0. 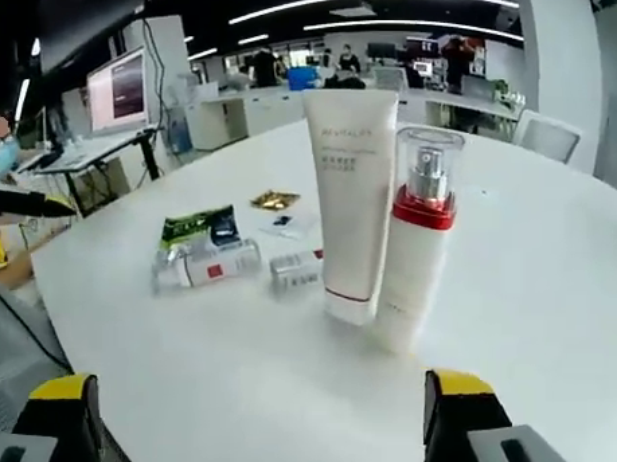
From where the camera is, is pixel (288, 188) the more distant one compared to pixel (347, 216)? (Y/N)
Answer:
Y
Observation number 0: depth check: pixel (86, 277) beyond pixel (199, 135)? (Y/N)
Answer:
N
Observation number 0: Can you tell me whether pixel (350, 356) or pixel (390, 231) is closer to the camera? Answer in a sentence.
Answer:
Depth-wise, of pixel (350, 356) and pixel (390, 231), the nearer is pixel (390, 231).
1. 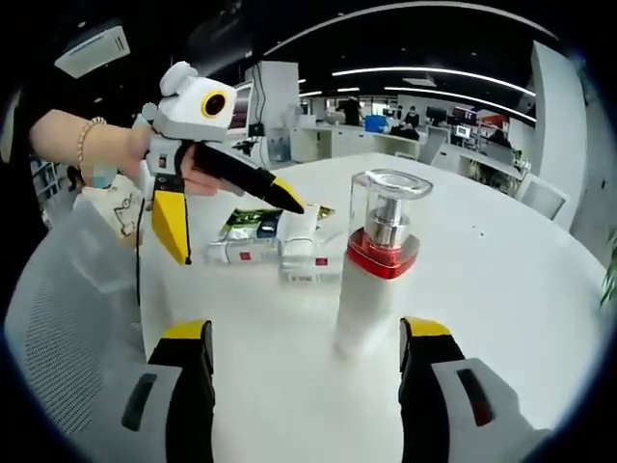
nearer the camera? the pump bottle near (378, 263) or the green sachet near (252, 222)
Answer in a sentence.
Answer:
Of the pump bottle near (378, 263) and the green sachet near (252, 222), nearest the camera position is the pump bottle.
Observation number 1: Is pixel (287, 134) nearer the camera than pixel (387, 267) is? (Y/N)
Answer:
N
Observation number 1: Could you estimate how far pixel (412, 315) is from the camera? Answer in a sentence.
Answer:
The distance between the lens and pixel (412, 315) is 8 in.
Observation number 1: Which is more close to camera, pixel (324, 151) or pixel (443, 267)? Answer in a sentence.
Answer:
Comparing pixel (324, 151) with pixel (443, 267), the nearer to the camera is pixel (443, 267).
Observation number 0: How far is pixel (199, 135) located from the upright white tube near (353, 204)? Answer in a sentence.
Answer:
In the real scene, pixel (199, 135) and the upright white tube near (353, 204) are separated by 152 in, point to point.
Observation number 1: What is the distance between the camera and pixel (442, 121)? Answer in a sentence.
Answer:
The z-distance from the camera to pixel (442, 121) is 150 in.
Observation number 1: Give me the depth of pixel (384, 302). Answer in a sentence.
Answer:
The distance between the lens and pixel (384, 302) is 4 in.
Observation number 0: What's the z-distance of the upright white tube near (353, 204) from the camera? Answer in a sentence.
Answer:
The z-distance from the camera to the upright white tube near (353, 204) is 7 in.
